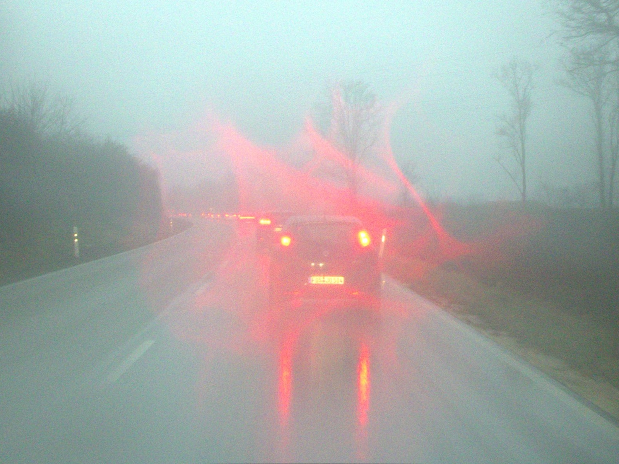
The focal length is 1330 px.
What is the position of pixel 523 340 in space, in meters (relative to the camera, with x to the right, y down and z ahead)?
(2.54, 1.28, 15.73)

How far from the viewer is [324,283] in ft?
61.1

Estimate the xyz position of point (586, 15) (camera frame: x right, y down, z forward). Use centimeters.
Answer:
(636, -494, 3047)

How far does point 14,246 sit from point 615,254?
728 inches

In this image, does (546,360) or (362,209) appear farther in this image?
(362,209)

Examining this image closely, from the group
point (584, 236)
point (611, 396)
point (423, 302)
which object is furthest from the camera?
point (584, 236)

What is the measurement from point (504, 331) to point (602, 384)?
5112mm

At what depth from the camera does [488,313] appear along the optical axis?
1943 centimetres

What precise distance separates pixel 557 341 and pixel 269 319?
15.9 ft

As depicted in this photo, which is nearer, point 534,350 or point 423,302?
point 534,350

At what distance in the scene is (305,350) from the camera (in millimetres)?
18634

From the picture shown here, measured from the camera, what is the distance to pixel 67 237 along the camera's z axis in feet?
132

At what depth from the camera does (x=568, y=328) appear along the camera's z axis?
1668cm

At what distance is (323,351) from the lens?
1860 cm

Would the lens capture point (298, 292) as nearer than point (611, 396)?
No

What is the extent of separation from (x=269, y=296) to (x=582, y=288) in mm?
14266

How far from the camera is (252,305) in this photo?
18.5 meters

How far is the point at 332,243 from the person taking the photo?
18.6m

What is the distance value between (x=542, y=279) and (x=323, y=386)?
61.5ft

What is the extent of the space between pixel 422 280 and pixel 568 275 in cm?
1786

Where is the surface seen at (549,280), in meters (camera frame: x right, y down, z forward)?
(6.44, 1.29, 35.65)

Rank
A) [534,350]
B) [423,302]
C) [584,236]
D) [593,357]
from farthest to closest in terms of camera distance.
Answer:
[584,236], [423,302], [534,350], [593,357]

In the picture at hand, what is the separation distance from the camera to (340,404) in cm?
1859
